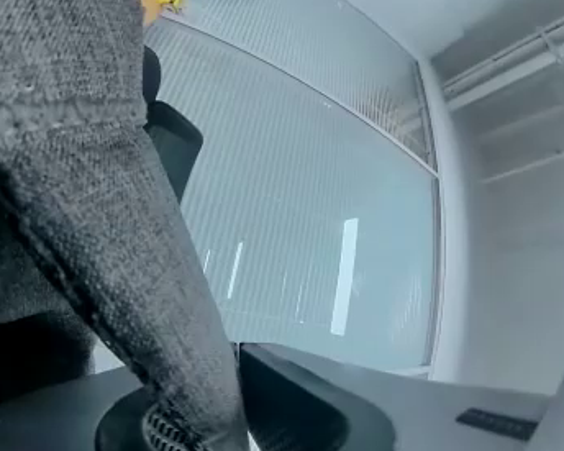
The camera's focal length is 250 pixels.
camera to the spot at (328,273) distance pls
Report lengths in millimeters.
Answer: 898mm.
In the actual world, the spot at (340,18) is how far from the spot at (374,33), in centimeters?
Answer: 35.1cm.
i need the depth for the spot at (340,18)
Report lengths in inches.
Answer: 49.8in.
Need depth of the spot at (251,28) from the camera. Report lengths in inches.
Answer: 34.6in.
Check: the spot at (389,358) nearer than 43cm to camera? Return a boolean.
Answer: False
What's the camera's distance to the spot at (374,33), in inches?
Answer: 57.3in.
